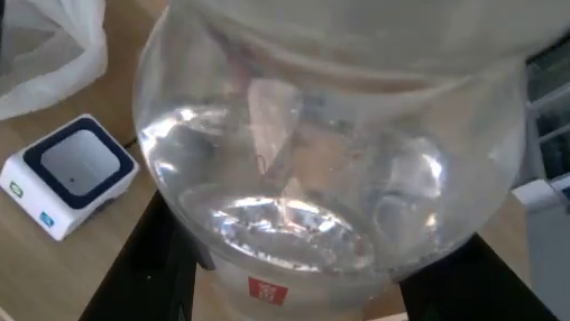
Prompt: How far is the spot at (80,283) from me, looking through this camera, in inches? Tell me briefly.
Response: Looking through the camera, the spot at (80,283) is about 15.2 inches away.

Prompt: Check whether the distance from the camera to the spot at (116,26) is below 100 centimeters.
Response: Yep

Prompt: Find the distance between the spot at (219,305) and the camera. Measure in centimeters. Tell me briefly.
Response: In this image, the depth of the spot at (219,305) is roughly 47.4 centimeters.

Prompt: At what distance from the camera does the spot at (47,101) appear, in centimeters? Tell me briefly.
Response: From the lens, the spot at (47,101) is about 40.1 centimeters away.

